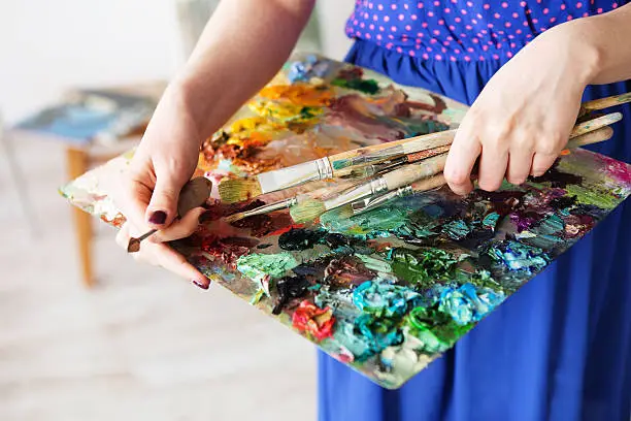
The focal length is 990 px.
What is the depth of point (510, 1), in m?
0.74
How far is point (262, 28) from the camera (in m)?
0.81
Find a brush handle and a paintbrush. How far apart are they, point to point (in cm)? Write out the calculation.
Brush handle: pixel (430, 143), depth ≈ 70.6 cm
Paintbrush: pixel (358, 159), depth ≈ 70.6 cm
Offset in the image plane ≈ 5.3 cm
Depth offset = 70.6 - 70.6 = 0.0 cm
Total distance = sqrt(offset in the image plane^2 + depth offset^2) = sqrt(5.3^2 + 0.0^2) = 5.3 cm
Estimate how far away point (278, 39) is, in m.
0.82
